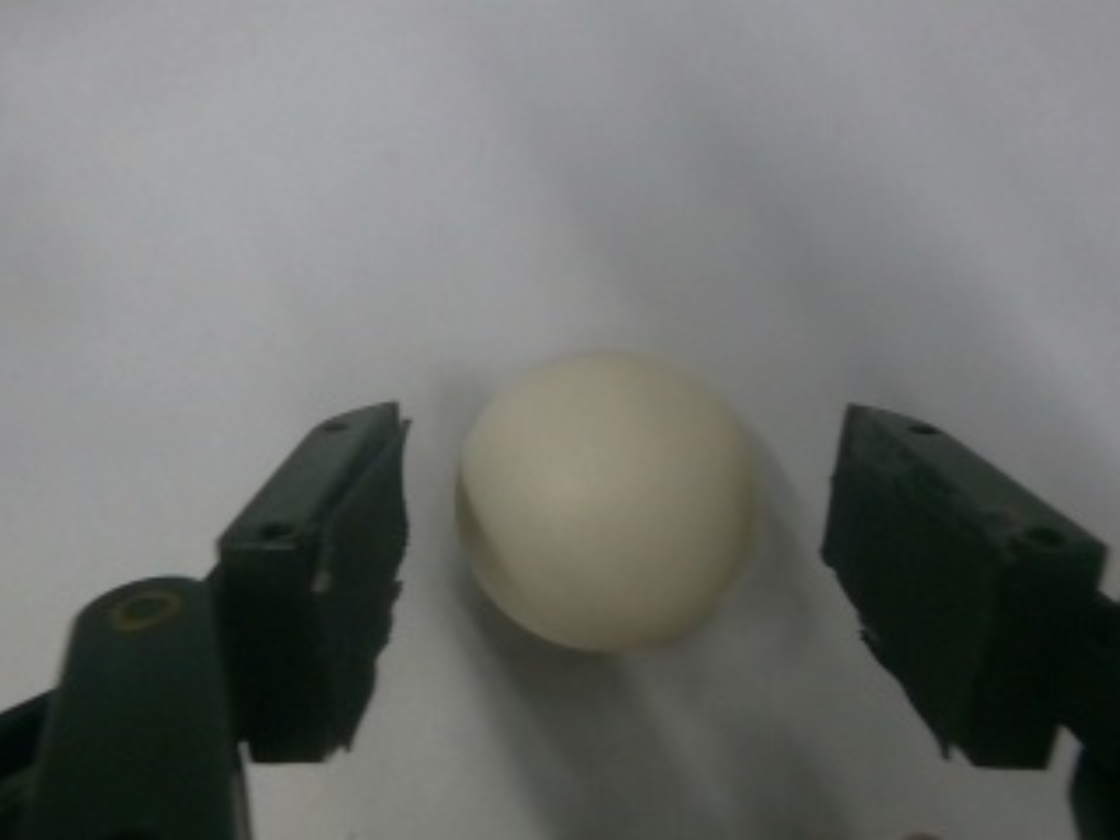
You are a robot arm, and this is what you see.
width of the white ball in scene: 0.037 meters
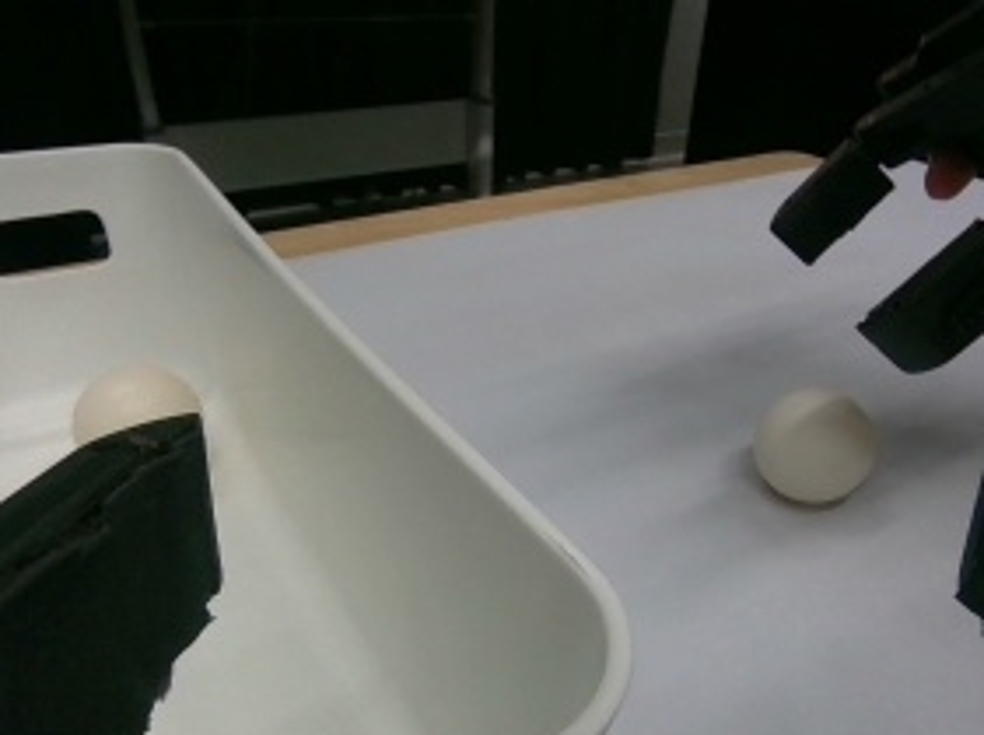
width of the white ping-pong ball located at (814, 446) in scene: 0.039 meters
